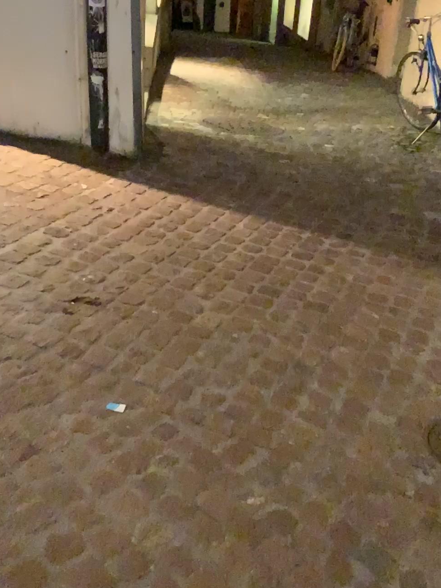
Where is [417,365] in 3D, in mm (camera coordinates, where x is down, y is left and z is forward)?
(263, -726, 2640)

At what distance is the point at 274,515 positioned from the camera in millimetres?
1868

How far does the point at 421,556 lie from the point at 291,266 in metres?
1.67

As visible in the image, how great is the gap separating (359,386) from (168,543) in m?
1.01

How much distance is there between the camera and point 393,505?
197 centimetres

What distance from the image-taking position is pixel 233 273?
3135mm

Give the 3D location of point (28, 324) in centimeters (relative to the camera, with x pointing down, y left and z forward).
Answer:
(11, 68, 257)

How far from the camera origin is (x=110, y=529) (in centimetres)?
174

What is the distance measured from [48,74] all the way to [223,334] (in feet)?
7.71

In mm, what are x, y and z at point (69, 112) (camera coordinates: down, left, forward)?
(-1073, 895, 4343)

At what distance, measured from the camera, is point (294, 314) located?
2.87 m

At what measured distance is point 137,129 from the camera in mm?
4541

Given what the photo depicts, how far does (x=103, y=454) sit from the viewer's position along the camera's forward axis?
1993 millimetres

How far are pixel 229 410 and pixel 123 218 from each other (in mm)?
1531

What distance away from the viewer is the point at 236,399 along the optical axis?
233 centimetres

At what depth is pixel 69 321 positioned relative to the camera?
2.62 m

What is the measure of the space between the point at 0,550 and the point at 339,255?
2221 millimetres
